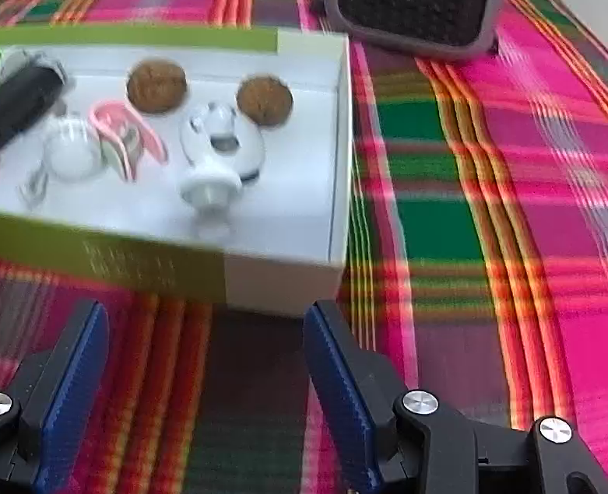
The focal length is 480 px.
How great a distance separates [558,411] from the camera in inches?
6.21

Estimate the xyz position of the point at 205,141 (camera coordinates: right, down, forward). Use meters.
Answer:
(-0.041, -0.045, 0.196)

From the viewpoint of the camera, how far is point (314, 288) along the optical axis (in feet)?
0.518

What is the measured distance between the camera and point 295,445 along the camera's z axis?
0.147 metres

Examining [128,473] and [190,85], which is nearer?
[128,473]

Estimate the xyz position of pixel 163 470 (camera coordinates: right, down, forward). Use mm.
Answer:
(-41, 72, 136)

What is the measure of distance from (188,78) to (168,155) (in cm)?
6.7

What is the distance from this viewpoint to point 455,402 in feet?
0.522

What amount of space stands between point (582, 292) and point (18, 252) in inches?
9.53

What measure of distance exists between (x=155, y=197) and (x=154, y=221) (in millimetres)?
14

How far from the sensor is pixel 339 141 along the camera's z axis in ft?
0.724

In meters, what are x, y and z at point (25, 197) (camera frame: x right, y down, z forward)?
(-0.127, -0.021, 0.193)

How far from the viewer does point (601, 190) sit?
0.233 meters

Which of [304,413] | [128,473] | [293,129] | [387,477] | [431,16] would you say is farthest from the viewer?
[431,16]

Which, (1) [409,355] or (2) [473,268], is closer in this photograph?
(1) [409,355]

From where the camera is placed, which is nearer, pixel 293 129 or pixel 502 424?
pixel 502 424

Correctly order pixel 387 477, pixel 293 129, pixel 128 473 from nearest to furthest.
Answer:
1. pixel 387 477
2. pixel 128 473
3. pixel 293 129

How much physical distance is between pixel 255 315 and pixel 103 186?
0.095 meters

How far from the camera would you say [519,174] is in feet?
0.766

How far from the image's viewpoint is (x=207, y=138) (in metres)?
0.197

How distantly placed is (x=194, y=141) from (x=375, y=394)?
0.473 ft

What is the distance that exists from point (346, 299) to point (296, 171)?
0.067 m

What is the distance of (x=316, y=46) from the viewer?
0.238m
